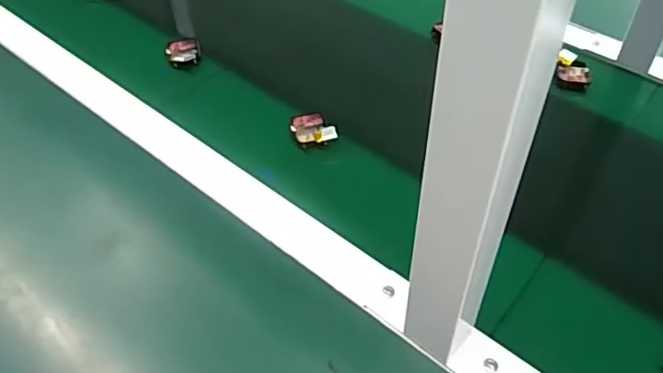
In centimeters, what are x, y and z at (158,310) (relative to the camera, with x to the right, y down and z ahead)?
(-25.5, 18.1, 88.2)

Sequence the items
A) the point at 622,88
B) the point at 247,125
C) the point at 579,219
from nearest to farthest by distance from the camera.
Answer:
the point at 247,125 < the point at 622,88 < the point at 579,219

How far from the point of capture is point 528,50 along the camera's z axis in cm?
20.8

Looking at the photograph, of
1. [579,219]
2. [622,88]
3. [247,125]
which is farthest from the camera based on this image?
[579,219]

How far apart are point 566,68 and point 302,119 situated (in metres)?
0.314

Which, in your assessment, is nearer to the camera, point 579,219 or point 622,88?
point 622,88

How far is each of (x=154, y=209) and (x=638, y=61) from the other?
69.4cm

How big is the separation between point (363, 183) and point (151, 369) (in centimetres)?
51.5

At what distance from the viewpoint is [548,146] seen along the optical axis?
0.981 metres

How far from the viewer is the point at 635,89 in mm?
644

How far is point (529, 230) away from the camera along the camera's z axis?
3.434 feet

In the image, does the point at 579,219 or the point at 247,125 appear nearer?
the point at 247,125

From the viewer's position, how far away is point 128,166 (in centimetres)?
85.1

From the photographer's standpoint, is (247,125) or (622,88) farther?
(622,88)

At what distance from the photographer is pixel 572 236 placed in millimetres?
865

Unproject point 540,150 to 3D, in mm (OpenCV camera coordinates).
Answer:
(385, -68, 1011)

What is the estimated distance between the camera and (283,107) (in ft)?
1.951

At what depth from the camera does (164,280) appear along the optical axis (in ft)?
2.896

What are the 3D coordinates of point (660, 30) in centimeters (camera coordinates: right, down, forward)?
(36.3, -17.3, 58.4)

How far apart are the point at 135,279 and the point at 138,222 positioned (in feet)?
0.284

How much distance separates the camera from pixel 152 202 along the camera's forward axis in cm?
87.5

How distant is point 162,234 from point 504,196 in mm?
667

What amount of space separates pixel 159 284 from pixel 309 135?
436mm
